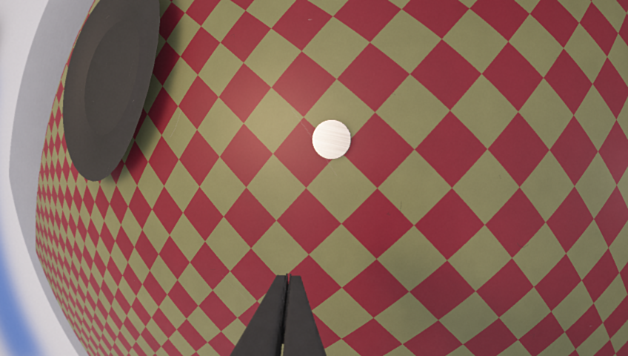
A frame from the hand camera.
### Is the distance from the camera to the plate at pixel [109, 83] greater than the distance to the coin at pixel [332, 139]?
yes

### Which one's nearer, the point at [336, 199] or the point at [201, 299]?
point at [336, 199]

### Find the distance between the point at [452, 162] and the camera. (Unit: centimetres)
13.6

### Any idea how far the plate at pixel [109, 83] is from the coin at pixel [332, 139]? (Unit: centimetres)
25.6

### If I'm looking through this camera, how far away is the point at [278, 27]? (Unit: centimetres)
16.1

### Roughly how far is the point at [452, 162] from the point at [299, 274] in the actual scene? (Unit: centimetres)
11.8

